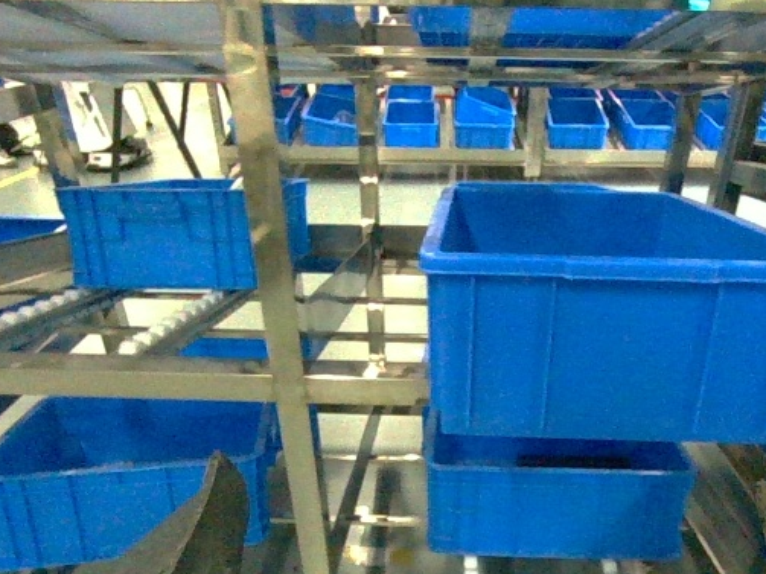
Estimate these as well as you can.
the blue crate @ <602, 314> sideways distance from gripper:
11.9 cm to the right
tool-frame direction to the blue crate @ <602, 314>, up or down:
down
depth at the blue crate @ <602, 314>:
50.8 cm
